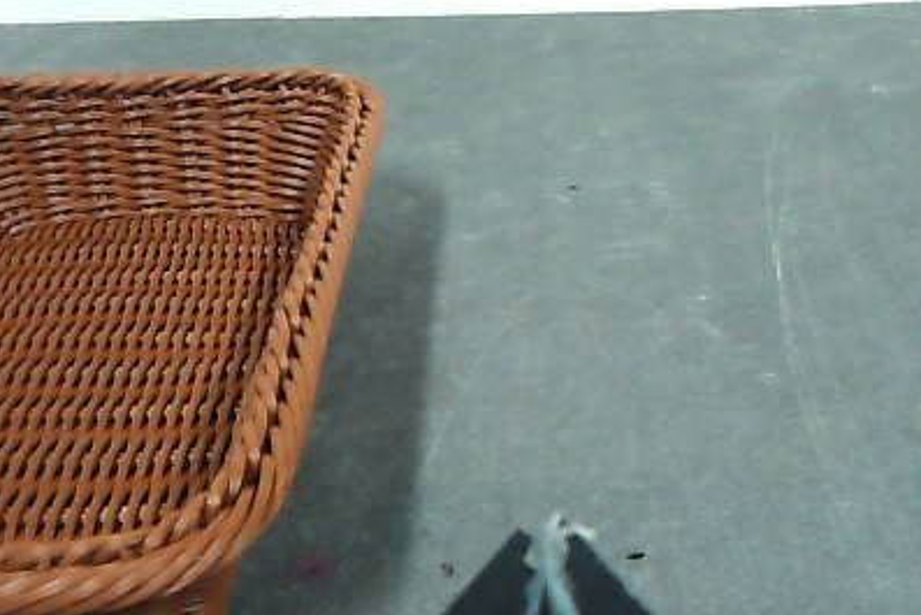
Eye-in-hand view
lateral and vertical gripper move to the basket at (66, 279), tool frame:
Left by 184mm, down by 45mm
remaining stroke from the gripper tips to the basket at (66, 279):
264mm
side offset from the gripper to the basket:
Left by 184mm
